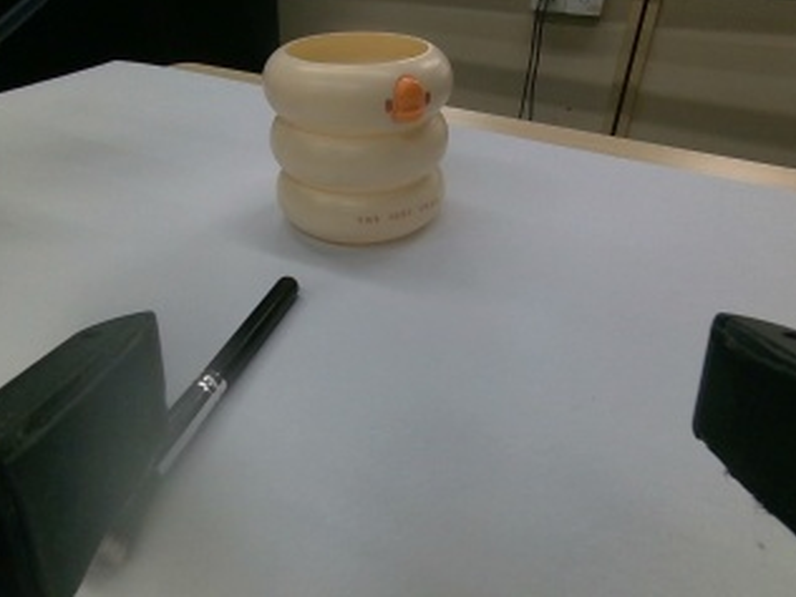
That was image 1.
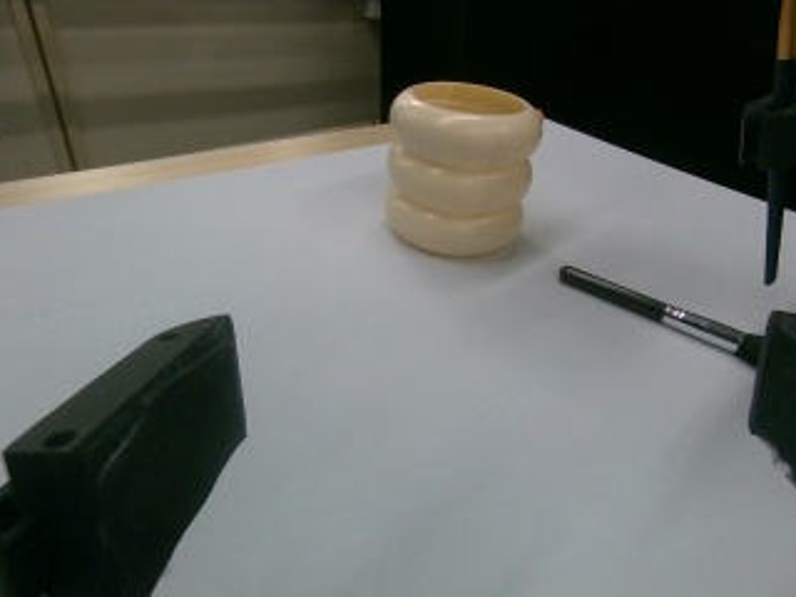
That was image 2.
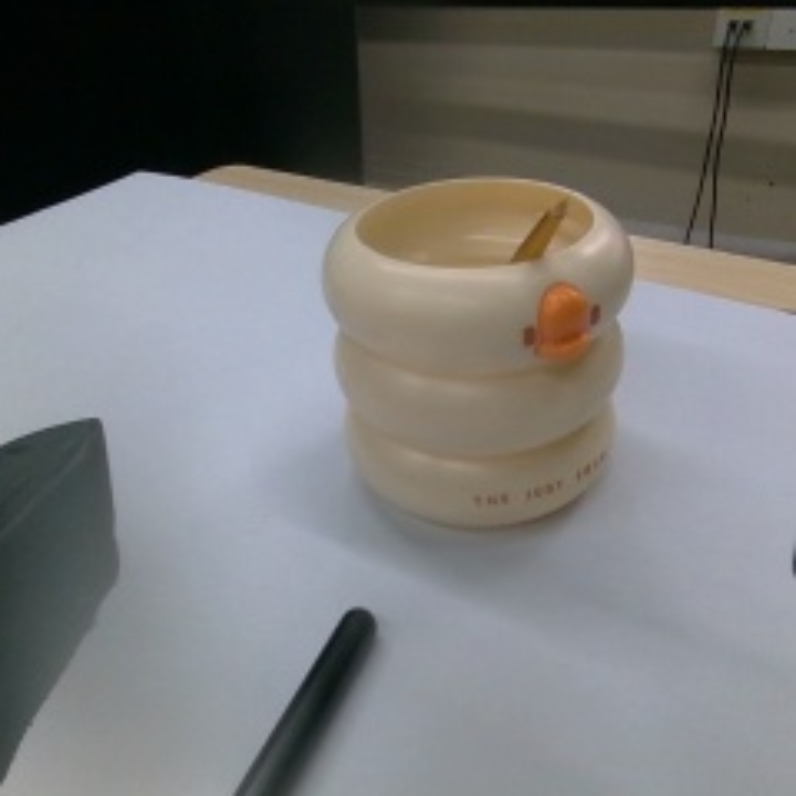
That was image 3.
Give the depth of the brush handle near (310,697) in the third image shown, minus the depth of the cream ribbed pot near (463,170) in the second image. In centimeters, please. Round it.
-15 centimetres.
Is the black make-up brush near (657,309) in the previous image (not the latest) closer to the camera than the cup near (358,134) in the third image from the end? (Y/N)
N.
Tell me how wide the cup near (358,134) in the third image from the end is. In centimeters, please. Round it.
10 centimetres.
